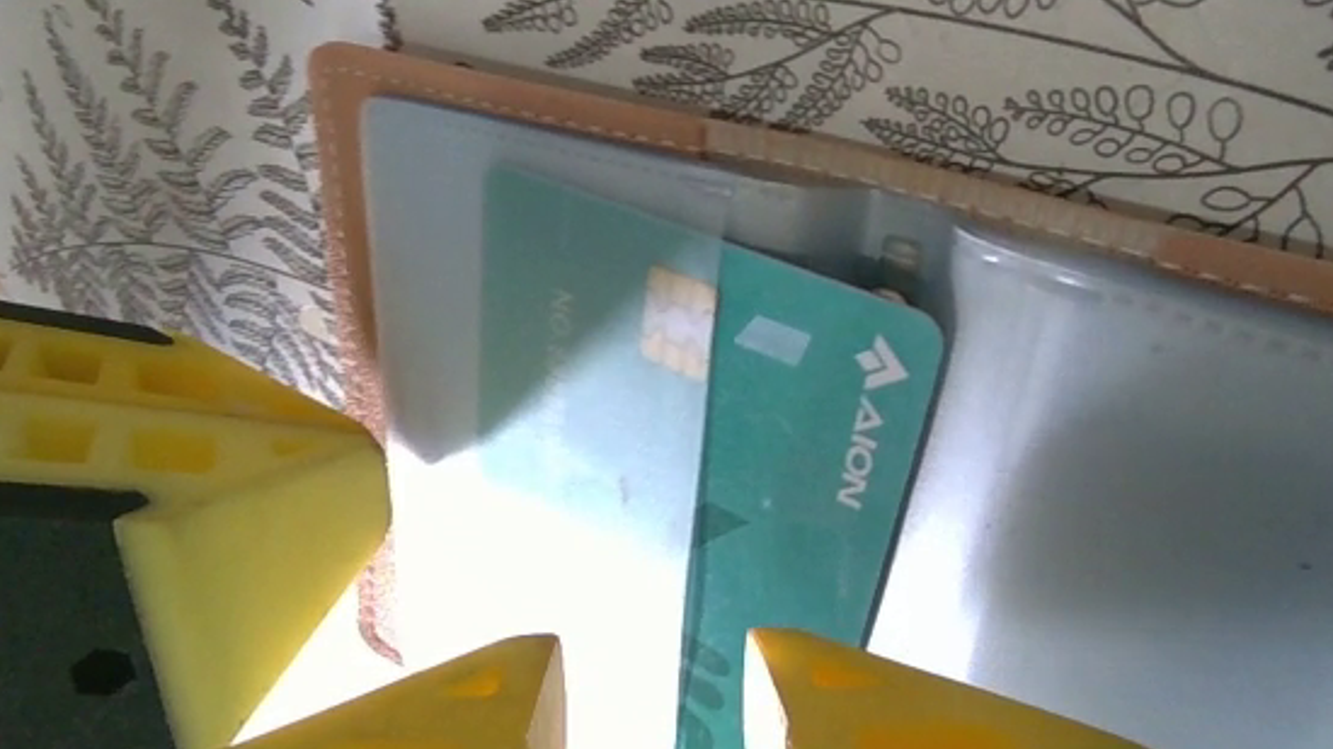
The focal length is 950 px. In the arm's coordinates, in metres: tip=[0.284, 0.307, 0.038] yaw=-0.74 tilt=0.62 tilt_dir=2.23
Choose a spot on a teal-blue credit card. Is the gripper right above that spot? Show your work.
Teal-blue credit card: at (796, 464)
Spot straight below the gripper: (737, 594)
Offset right in the picture ≈ 0.006 m
Offset up in the picture ≈ 0.019 m
Picture right, in the arm's axes = (cos(yaw), sin(yaw)) = (cos(-0.74), sin(-0.74)) = (0.738, -0.674)
Picture up, in the arm's axes = (-sin(yaw), cos(yaw)) = (0.674, 0.738)
Move = offset right × picture right + offset up × picture up = 0.006 × (0.738, -0.674) + 0.019 × (0.674, 0.738) = (0.017, 0.010) m
New position = tip + move = (0.284, 0.307) + (0.017, 0.010) = (0.301, 0.317) m
Length of the move = √(0.017² + 0.010²) = 0.01972 m
Lined up (within 0.02 m)? 0.01972 < 0.02, so yes
